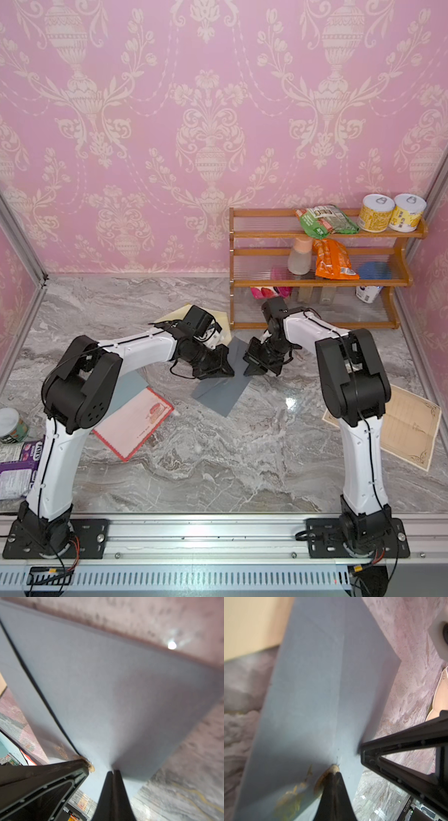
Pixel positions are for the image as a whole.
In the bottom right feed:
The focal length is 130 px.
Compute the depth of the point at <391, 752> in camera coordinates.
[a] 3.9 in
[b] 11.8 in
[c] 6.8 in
a
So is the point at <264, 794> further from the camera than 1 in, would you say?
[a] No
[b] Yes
b
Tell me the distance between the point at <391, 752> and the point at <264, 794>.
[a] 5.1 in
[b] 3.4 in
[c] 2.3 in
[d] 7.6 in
b
